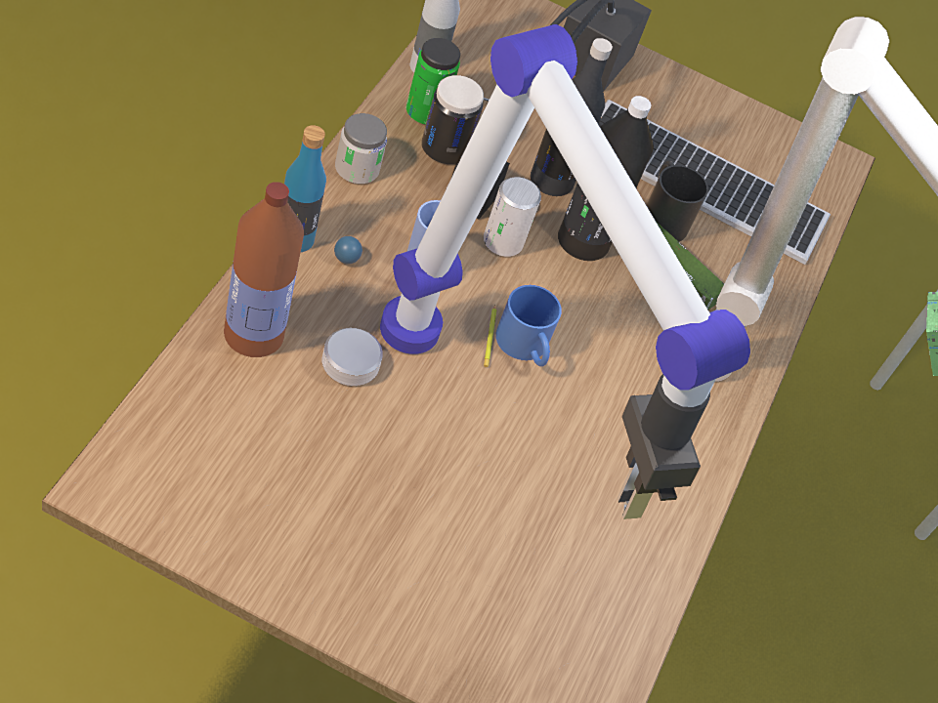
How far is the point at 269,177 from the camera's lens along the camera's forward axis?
334.2 centimetres

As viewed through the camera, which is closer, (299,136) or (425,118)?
(425,118)

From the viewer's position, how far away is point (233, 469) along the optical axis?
6.724 feet

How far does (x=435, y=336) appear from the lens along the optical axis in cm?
221.9

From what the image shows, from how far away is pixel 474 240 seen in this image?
94.12 inches

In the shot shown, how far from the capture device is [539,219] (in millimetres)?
2449

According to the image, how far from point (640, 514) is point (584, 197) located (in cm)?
64.0

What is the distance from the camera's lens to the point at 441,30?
98.50 inches

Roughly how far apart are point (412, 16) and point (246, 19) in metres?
0.42

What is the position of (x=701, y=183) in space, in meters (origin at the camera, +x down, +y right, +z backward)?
(-0.275, 0.378, -2.448)

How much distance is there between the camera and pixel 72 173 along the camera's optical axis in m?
3.23

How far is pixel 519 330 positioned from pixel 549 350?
5.4 centimetres

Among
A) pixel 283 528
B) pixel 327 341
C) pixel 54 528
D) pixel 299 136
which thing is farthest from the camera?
pixel 299 136

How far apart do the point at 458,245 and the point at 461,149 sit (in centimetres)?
44.5

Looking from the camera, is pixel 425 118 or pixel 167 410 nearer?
pixel 167 410

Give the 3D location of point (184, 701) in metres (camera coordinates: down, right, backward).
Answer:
(0.604, -0.491, -2.588)

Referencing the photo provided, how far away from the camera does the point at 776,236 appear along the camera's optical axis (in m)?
2.08
